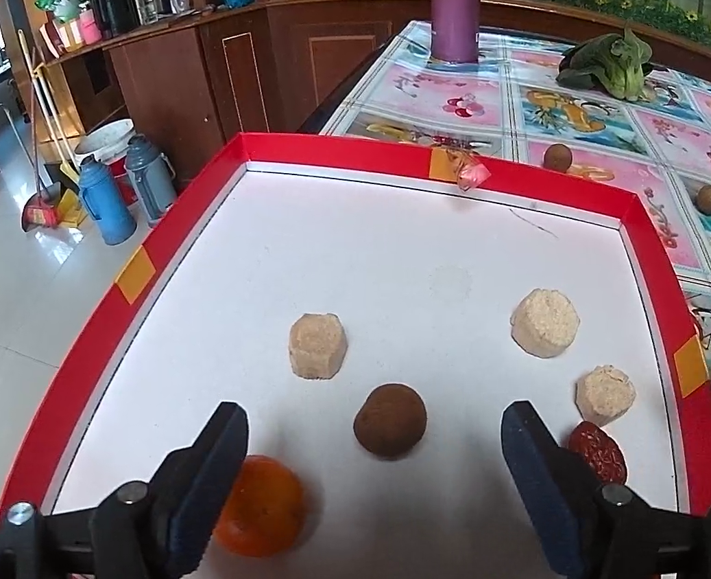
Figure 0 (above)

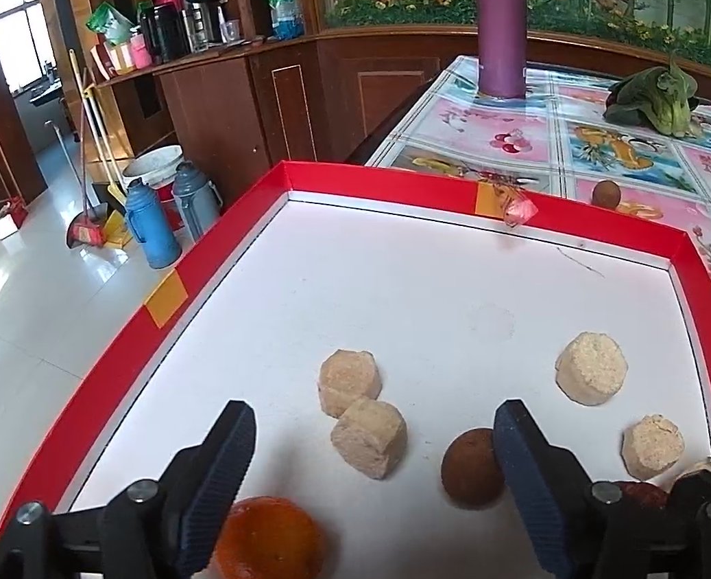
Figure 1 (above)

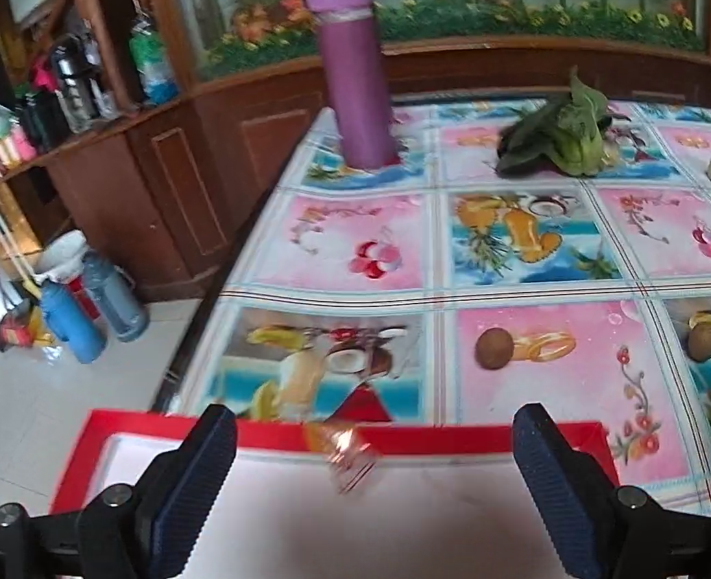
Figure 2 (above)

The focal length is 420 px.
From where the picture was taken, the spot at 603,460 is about 14.6 cm away.
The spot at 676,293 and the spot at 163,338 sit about 150.4 cm from each other.
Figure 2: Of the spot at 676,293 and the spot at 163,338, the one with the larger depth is the spot at 163,338.
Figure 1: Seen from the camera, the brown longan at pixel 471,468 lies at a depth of 11.5 cm.
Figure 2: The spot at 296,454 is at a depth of 18.9 cm.
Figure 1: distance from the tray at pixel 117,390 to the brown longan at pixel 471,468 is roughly 14.3 cm
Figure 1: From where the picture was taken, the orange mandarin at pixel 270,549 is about 9.6 cm away.
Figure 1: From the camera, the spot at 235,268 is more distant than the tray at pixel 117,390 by 7.1 cm.
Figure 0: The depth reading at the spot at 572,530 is 6.1 cm.
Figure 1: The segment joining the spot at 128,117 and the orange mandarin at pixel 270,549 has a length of 204.7 cm.
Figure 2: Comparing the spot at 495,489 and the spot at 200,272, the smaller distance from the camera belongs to the spot at 495,489.
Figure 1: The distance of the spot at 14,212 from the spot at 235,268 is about 315.4 cm.
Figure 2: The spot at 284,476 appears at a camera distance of 18.7 cm.
